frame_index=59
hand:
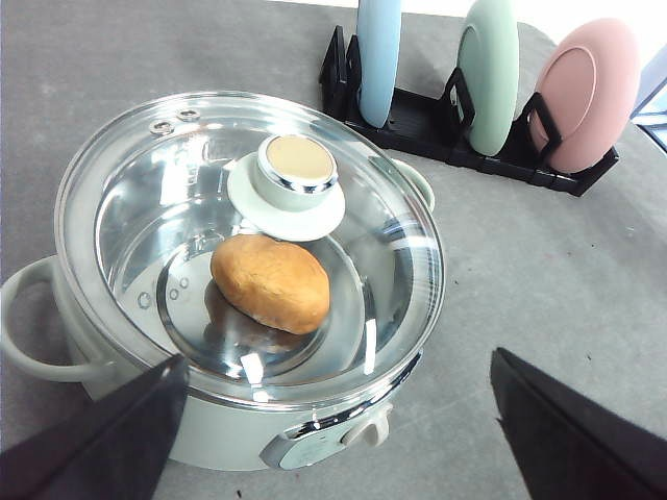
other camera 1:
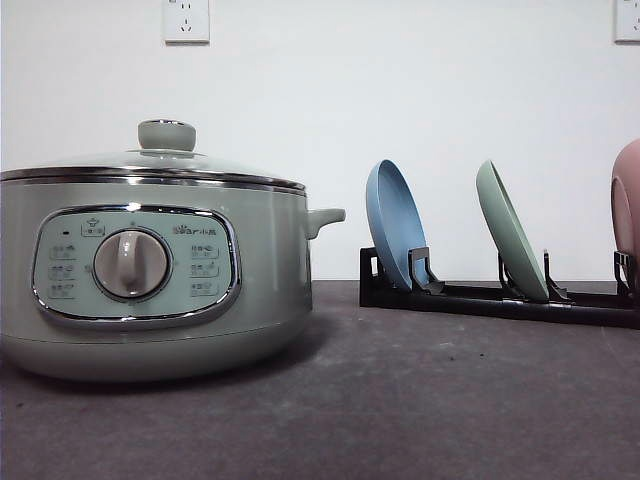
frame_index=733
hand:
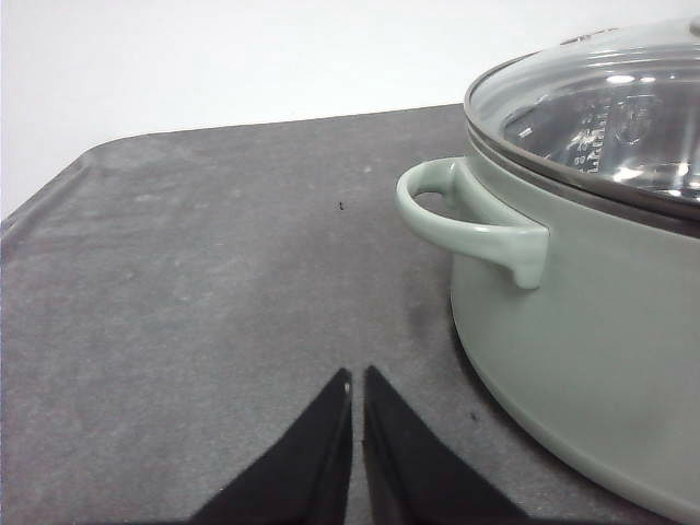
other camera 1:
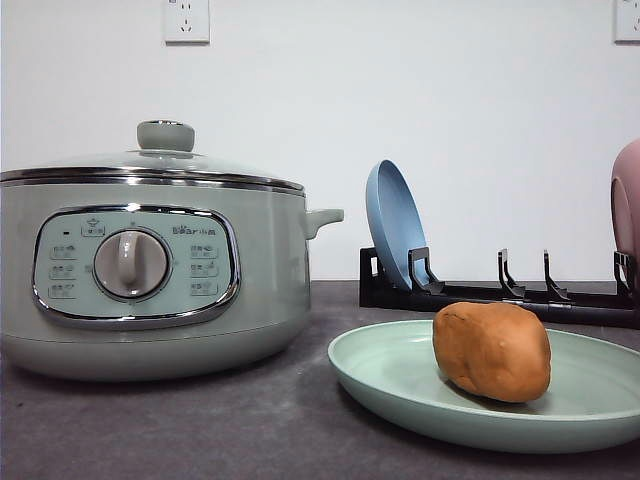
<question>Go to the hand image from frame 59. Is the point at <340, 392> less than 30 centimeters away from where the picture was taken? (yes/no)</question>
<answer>Yes</answer>
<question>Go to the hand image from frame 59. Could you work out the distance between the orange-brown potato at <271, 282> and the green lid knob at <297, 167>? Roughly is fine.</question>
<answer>About 10 centimeters</answer>
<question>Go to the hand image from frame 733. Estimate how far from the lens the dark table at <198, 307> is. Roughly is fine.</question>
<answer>About 36 centimeters</answer>
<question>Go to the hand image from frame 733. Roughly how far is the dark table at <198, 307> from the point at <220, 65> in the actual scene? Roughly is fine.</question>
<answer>About 44 centimeters</answer>
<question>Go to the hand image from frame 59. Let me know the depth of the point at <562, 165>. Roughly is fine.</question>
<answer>About 67 centimeters</answer>
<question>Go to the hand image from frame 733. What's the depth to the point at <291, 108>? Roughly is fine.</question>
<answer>About 71 centimeters</answer>
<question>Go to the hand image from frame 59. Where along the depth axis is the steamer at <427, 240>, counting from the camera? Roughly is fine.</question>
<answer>About 35 centimeters</answer>
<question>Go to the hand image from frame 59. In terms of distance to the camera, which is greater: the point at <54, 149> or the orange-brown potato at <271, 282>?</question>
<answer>The point at <54, 149></answer>
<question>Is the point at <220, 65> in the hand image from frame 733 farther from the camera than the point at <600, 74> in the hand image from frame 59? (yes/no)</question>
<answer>Yes</answer>
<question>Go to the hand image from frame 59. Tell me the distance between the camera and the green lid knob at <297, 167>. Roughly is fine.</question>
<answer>About 26 centimeters</answer>
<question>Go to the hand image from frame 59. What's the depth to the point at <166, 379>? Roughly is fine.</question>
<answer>About 11 centimeters</answer>
